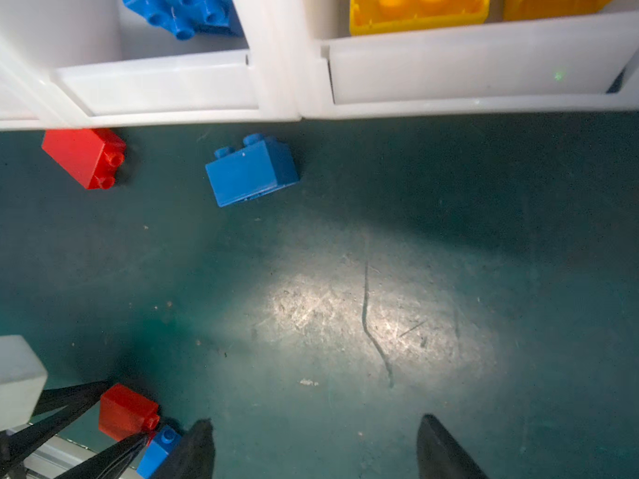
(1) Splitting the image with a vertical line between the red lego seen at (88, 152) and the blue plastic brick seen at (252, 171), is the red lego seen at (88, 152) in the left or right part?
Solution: Left
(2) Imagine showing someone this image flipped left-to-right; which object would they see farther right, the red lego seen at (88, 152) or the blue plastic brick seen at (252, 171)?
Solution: The red lego
